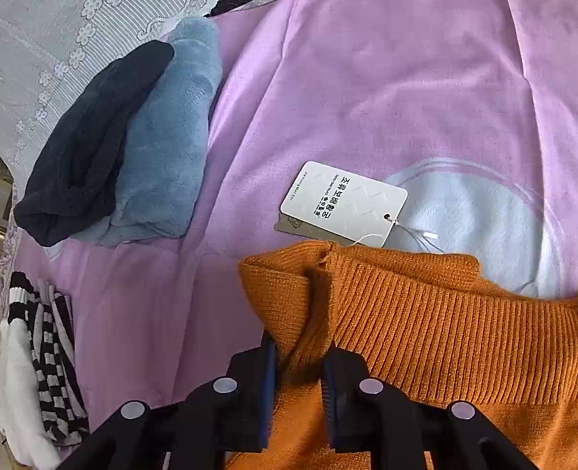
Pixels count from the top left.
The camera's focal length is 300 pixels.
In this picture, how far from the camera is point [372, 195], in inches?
7.8 inches
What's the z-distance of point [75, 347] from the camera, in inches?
10.9 inches
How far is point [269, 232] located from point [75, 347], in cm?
28.4 centimetres
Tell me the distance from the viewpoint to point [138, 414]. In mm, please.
62 millimetres
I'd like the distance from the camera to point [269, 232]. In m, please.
0.224 metres
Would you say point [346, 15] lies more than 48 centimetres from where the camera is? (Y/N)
N
